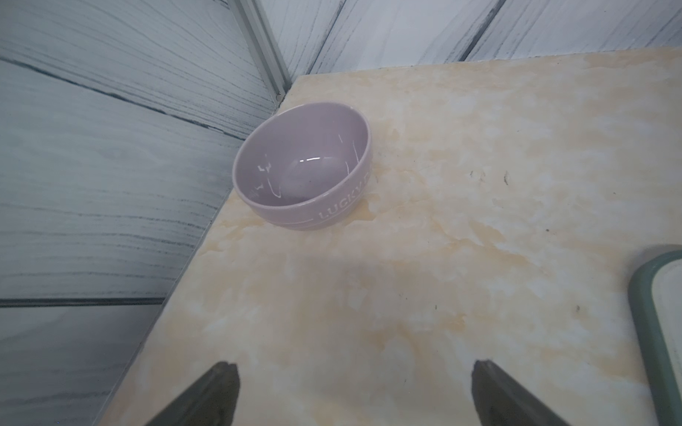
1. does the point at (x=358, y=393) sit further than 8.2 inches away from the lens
no
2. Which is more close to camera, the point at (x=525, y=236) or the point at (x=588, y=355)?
the point at (x=588, y=355)
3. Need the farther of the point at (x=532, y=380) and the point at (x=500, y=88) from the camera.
the point at (x=500, y=88)
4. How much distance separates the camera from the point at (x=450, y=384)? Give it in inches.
approx. 5.7 inches
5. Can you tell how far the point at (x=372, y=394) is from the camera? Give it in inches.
approx. 5.9 inches
